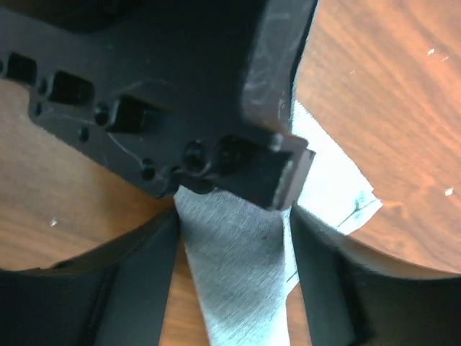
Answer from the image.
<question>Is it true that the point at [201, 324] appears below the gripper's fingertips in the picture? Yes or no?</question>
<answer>Yes.</answer>
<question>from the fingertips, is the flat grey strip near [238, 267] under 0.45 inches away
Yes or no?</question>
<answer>No.</answer>
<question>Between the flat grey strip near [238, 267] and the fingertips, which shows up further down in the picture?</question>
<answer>The flat grey strip near [238, 267].</answer>
